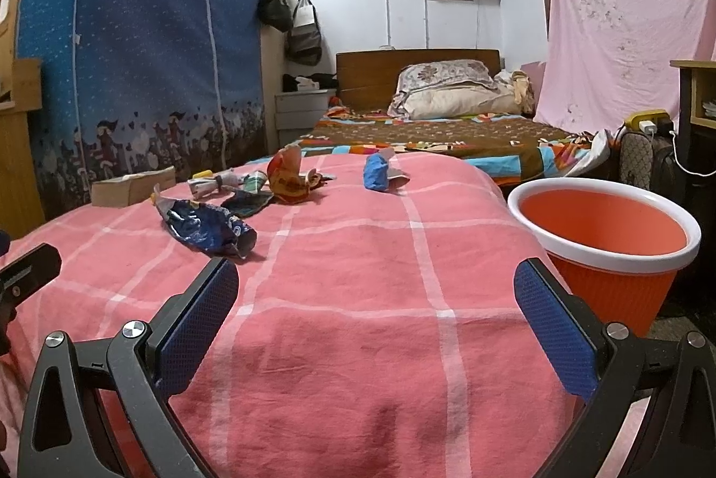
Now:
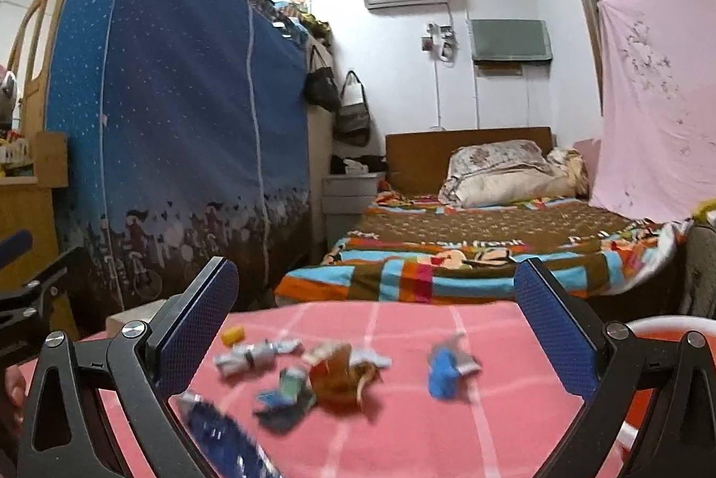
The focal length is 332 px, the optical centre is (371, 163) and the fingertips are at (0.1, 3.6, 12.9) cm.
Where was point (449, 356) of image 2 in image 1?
[380, 156]
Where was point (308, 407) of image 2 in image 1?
[266, 203]
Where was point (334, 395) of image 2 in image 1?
[287, 192]
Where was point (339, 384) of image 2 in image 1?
[290, 181]
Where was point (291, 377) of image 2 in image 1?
[252, 179]
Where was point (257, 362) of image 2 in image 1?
[225, 183]
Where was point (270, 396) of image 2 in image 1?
[235, 196]
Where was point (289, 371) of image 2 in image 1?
[251, 176]
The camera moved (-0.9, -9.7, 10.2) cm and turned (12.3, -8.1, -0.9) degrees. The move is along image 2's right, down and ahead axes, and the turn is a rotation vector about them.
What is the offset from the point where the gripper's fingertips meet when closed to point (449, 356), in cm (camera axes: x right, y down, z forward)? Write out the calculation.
Match in image 1: (380, 156)
Lens distortion: too large to triangulate
Estimated depth ≈ 24.7 cm
Right of the camera ≈ 6.7 cm
Down from the camera ≈ 16.8 cm
Offset = (right, down, depth) − fingertips = (6.7, 16.8, 24.7) − (0.1, 3.6, 12.9) = (6.6, 13.2, 11.8) cm
If I closed now, would that point be between the fingertips? no
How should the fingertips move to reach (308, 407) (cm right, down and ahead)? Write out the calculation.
Match in image 1: (266, 203)
Lens distortion: too large to triangulate
Estimated depth ≈ 21.6 cm
Right of the camera ≈ -5.3 cm
Down from the camera ≈ 20.3 cm
Offset = (right, down, depth) − fingertips = (-5.3, 20.3, 21.6) − (0.1, 3.6, 12.9) = (-5.4, 16.7, 8.7) cm
If I closed now, would that point be between the fingertips? no
